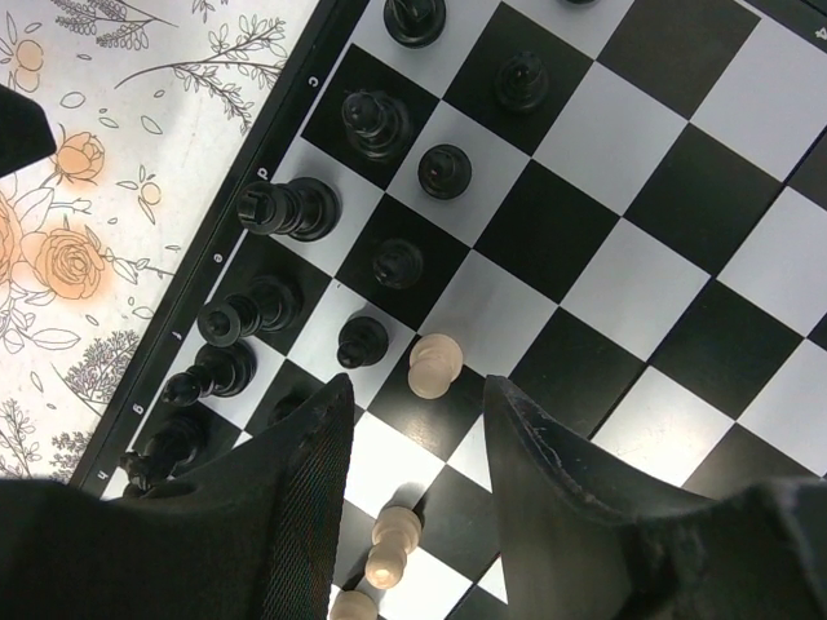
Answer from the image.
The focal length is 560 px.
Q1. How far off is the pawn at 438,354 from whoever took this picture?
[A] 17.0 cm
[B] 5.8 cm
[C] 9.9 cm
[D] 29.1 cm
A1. A

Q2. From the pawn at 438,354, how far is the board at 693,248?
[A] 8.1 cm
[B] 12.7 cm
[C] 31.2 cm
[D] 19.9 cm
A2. A

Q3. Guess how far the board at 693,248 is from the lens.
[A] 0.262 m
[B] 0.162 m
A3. B

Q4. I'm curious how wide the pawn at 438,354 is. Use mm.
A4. 15 mm

